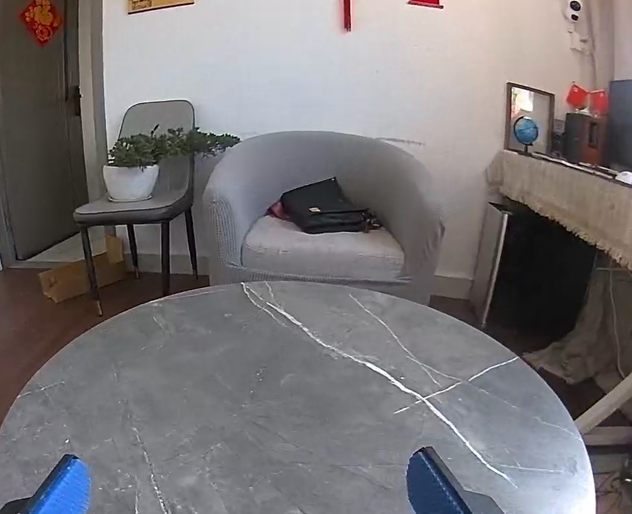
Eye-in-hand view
Q1. From this vantage point, how far off is the spot at x=359, y=444?
A1. Depth: 0.27 m.

Q2. So how far away from us is the spot at x=591, y=360 in this picture?
A2. The spot at x=591, y=360 sits about 1.32 m away.

Q3. Need depth of the spot at x=340, y=60 from the camera.
A3. It's about 1.60 m away.

Q4. What's the camera's distance to the spot at x=6, y=426?
A4. 0.24 m.

